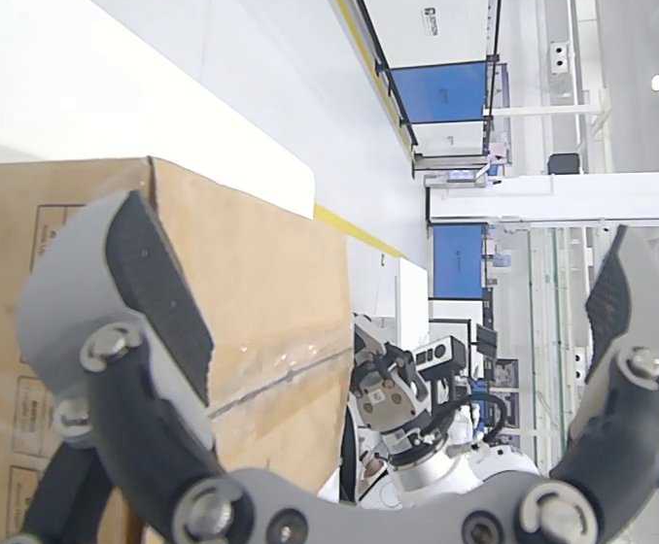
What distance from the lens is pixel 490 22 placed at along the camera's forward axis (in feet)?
10.16

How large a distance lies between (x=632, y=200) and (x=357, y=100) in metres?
3.60

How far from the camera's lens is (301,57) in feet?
8.01

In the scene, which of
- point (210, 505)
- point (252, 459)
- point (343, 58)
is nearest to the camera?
point (210, 505)

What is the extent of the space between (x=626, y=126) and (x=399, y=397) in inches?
263.34

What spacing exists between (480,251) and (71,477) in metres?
7.02

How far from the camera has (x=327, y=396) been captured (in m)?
0.43

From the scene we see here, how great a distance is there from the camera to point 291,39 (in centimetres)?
228.1

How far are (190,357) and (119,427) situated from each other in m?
0.02

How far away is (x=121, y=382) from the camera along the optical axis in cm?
8.1

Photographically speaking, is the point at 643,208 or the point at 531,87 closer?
the point at 643,208

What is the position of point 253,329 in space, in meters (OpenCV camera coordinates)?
(-0.045, 0.034, 0.293)

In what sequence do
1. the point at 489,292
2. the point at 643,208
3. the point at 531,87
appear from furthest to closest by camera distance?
the point at 489,292, the point at 531,87, the point at 643,208

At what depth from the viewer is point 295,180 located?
0.79 m

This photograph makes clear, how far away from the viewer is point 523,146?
600.6 centimetres

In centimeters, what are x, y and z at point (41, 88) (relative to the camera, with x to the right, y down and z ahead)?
(-20.5, -12.9, 33.0)

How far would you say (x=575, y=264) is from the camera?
252.94 inches

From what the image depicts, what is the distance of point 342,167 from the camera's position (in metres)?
3.27

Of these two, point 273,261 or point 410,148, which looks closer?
point 273,261

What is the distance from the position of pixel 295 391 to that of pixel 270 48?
6.821 ft

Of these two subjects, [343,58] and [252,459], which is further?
[343,58]

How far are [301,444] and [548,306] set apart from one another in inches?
276.64

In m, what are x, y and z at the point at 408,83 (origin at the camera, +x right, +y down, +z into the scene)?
(0.737, -1.773, 4.139)
